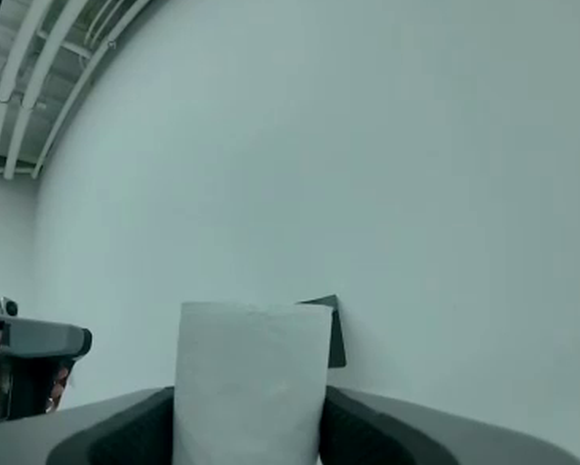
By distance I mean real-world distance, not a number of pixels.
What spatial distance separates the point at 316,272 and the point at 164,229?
1.191ft

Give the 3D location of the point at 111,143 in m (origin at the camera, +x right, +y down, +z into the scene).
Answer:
(-0.637, -0.356, 0.731)

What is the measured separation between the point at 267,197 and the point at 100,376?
0.800 meters

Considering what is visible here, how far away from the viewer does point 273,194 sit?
0.382 meters

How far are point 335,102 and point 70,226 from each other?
1.170 m

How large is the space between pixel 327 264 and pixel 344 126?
20.3 centimetres

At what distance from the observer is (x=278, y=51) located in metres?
0.441

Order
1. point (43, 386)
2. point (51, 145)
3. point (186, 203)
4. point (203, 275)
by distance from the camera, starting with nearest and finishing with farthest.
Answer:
1. point (43, 386)
2. point (203, 275)
3. point (186, 203)
4. point (51, 145)

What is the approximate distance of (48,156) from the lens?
1401mm

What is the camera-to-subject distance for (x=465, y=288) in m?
0.246

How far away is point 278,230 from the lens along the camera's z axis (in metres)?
0.366

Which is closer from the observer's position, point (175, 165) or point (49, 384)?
point (49, 384)

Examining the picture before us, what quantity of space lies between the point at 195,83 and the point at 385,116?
47.6cm

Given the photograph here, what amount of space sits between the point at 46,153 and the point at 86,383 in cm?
184.2

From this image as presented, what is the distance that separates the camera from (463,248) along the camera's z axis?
257mm

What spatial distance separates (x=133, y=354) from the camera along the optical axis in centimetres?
47.5

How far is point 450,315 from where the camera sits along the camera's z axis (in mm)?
247

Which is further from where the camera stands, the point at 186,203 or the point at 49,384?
the point at 186,203

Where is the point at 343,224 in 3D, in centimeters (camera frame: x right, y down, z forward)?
(7.1, -1.1, 32.5)

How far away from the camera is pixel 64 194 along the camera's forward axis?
37.98 inches

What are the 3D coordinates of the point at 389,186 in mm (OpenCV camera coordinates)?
(128, -61, 309)

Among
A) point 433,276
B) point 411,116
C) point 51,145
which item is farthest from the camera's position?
point 51,145

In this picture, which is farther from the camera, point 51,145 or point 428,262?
point 51,145
